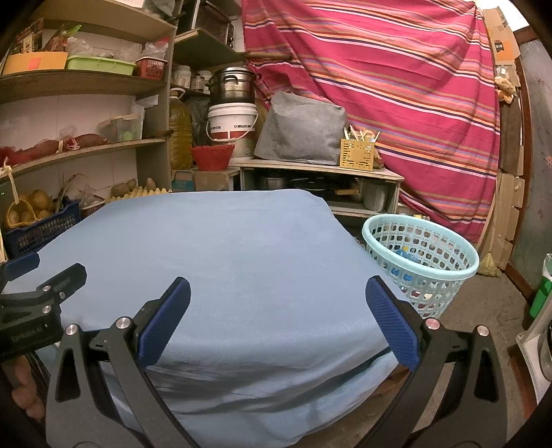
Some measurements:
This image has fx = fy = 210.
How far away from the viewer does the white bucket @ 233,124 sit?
109.5 cm
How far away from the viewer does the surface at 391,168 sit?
110.4 cm
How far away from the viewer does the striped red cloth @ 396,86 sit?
93.8 cm
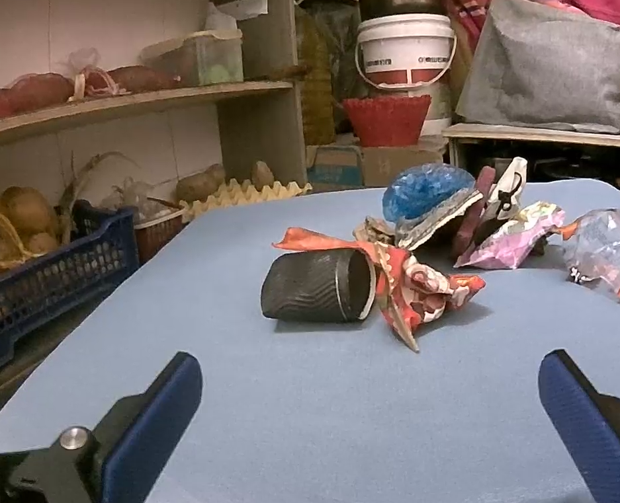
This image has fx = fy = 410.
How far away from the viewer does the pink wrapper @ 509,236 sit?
35.4 cm
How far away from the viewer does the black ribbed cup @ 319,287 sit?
30.2 cm
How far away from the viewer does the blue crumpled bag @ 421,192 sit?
44.6 cm
